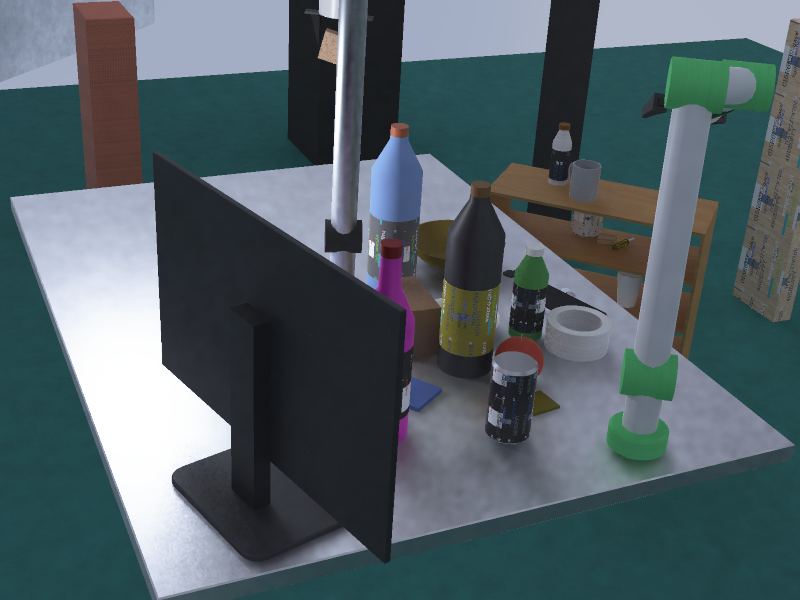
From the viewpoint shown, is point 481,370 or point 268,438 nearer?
point 268,438

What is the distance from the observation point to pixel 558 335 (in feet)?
6.188

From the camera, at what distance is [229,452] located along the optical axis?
1594 millimetres

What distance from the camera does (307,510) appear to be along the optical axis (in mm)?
1491

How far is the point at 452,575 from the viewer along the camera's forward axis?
9.167ft

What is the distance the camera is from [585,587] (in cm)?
278.2

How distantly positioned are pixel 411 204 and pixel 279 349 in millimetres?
645

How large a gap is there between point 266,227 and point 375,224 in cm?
66.5

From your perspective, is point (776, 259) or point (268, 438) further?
point (776, 259)

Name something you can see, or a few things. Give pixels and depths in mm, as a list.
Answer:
- monitor (277,374): 1399 mm

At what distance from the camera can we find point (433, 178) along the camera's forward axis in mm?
2581

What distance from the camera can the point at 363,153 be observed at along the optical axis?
17.041 feet

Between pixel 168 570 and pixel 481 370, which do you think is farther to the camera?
pixel 481 370

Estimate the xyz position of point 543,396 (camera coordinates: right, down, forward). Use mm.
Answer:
(221, 149, 1780)

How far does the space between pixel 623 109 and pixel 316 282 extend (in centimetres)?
514.6

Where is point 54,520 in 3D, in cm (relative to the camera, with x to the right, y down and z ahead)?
(-86.5, 55.2, 289.4)

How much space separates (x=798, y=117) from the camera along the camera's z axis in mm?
3801

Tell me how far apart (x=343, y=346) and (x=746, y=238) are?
3150mm
